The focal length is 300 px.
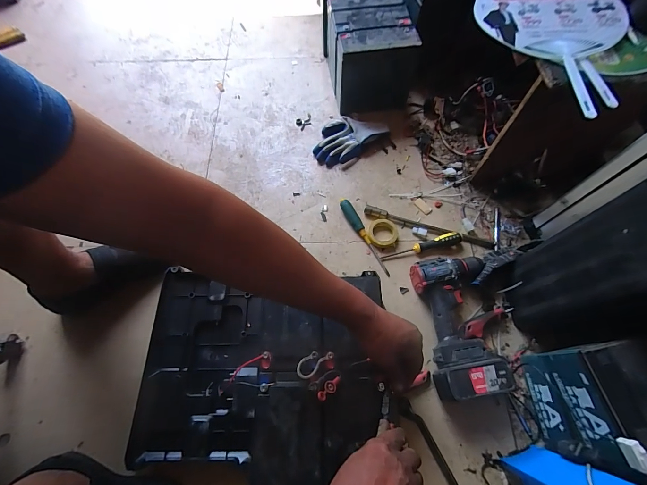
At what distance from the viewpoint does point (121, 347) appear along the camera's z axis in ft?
1.958

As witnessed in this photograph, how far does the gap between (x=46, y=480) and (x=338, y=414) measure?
1.333ft

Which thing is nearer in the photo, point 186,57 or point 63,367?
point 63,367

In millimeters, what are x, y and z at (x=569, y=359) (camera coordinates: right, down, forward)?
(339, 161, 416)

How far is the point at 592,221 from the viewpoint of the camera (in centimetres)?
40.6

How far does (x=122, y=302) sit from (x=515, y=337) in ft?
2.543

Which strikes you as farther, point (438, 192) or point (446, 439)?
point (438, 192)

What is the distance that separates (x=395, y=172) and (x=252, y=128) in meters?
0.388

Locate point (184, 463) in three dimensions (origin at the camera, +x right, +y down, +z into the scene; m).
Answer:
(-0.224, 0.357, 0.488)

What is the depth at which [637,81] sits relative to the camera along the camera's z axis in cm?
43.5

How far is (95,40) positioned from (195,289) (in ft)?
3.037

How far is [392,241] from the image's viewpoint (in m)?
0.642

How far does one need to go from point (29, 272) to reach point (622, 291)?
820 mm

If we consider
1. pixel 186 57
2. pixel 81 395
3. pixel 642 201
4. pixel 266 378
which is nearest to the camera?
pixel 642 201

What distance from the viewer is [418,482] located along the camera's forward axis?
1.152 feet

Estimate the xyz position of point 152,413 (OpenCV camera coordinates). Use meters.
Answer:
(-0.289, 0.289, 0.510)

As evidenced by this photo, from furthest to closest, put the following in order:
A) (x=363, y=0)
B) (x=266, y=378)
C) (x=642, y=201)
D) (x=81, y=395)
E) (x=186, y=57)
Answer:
(x=186, y=57) > (x=363, y=0) > (x=81, y=395) > (x=266, y=378) > (x=642, y=201)

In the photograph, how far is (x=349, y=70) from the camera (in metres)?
0.688

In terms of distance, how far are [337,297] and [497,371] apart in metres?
0.316

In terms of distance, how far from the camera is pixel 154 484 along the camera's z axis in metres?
0.471

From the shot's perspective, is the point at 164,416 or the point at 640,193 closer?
the point at 640,193

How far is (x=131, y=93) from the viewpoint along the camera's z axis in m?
0.845

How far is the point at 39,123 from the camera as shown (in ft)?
0.605
